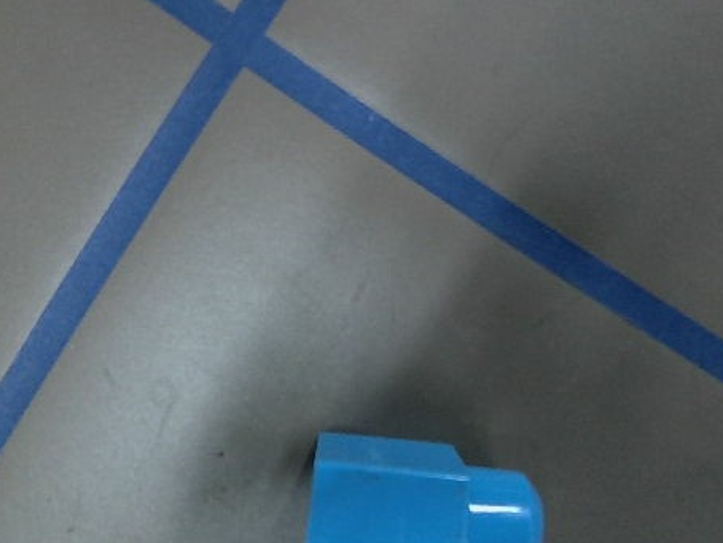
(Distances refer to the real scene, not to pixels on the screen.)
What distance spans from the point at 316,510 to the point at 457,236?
0.08 metres

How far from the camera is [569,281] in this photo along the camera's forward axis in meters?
0.20

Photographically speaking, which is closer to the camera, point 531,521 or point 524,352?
point 531,521

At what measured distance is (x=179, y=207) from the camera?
201 millimetres

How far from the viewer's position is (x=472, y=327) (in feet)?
0.66

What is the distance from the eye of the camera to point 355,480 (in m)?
0.17

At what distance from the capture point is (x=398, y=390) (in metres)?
0.20

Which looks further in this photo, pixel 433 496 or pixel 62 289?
pixel 62 289

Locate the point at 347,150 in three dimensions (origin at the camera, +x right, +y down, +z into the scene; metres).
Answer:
(-0.004, -0.033, 0.201)

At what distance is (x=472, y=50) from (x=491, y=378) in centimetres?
8.9

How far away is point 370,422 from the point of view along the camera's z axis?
0.663 ft

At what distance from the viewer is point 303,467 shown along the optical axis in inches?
7.95

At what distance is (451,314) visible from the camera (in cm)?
20.2

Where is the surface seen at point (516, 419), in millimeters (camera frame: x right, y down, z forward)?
(43, 41, 202)

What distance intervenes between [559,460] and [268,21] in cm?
14.3

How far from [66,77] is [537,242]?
0.13 meters

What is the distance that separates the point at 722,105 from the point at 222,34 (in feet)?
0.45

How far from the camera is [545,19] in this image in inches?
7.91

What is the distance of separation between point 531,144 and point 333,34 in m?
0.06

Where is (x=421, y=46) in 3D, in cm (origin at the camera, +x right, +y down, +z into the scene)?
(1.6, -6.0, 20.1)

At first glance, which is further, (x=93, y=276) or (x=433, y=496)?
(x=93, y=276)
